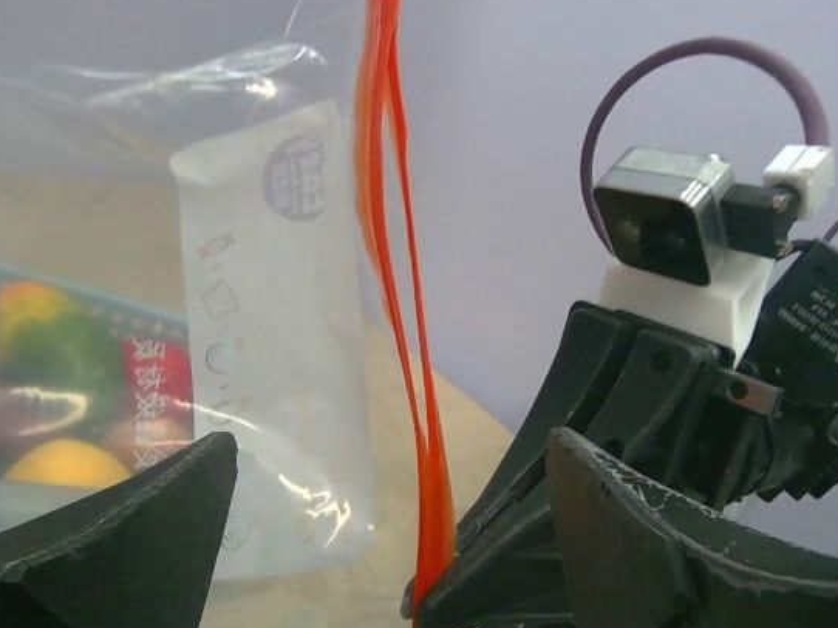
**Width of the yellow lemon at (62, 461) please.
A: 0.186 meters
B: 0.025 meters
C: 0.049 meters
D: 0.095 meters**
B

**How far from the camera would you say the yellow lemon at (62, 461) is?
A: 0.455 meters
B: 0.654 meters
C: 0.316 meters
D: 0.220 meters**
C

